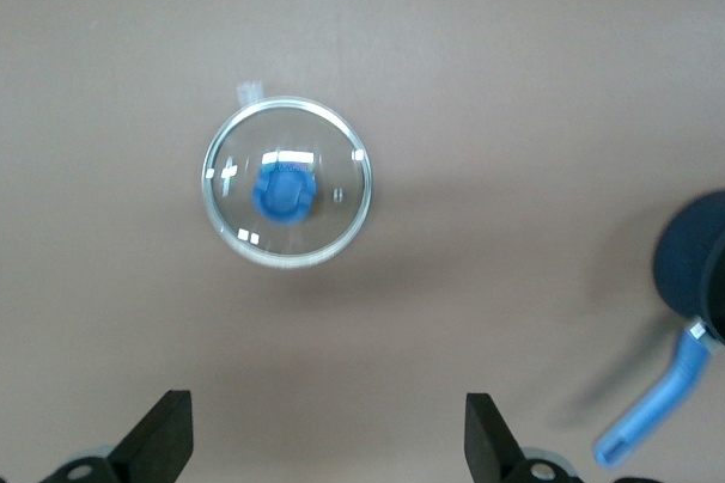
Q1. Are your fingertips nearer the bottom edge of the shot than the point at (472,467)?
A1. no

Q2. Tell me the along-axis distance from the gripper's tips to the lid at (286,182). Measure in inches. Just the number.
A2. 11.0

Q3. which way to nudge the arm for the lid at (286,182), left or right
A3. left

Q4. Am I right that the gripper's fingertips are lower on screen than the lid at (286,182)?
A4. yes

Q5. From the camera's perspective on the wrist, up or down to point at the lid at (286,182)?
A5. up

